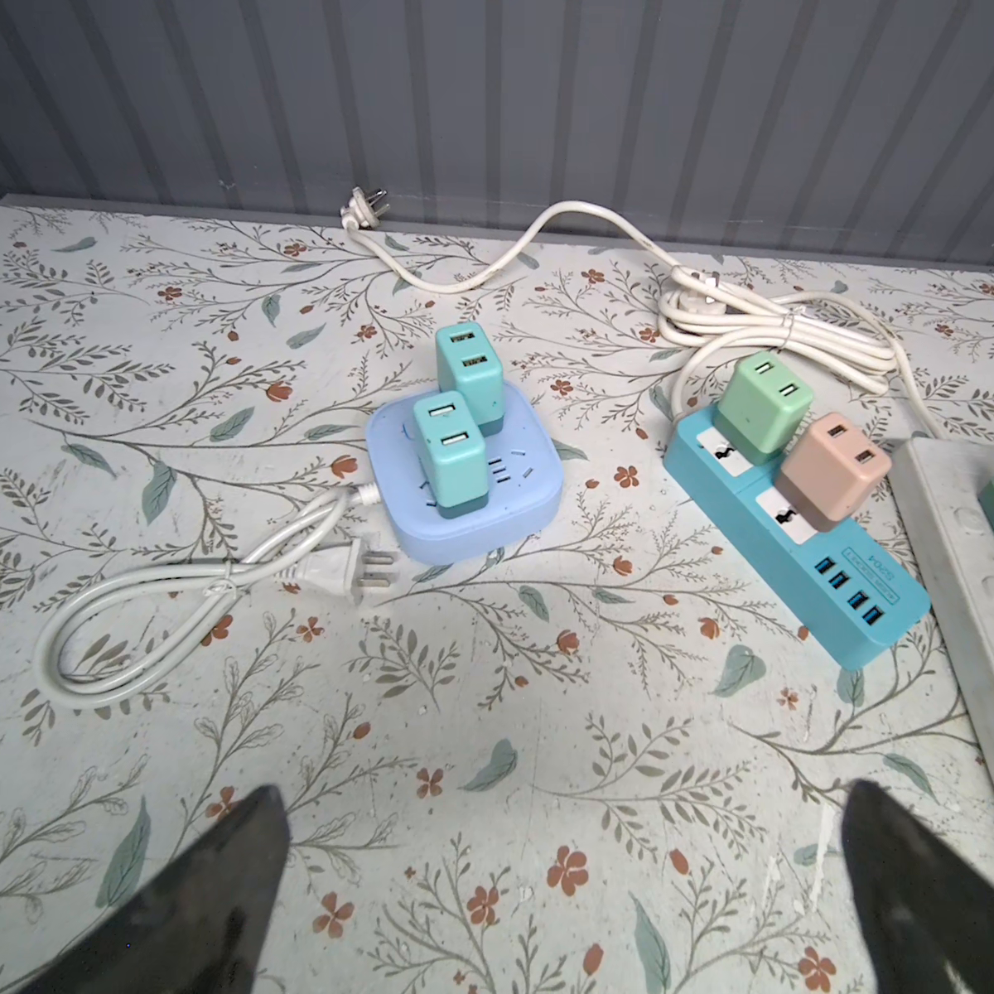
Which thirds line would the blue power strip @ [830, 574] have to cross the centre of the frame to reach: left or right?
Left
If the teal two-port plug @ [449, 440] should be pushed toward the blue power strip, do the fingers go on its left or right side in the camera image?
Left
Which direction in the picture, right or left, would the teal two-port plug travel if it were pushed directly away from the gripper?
Left
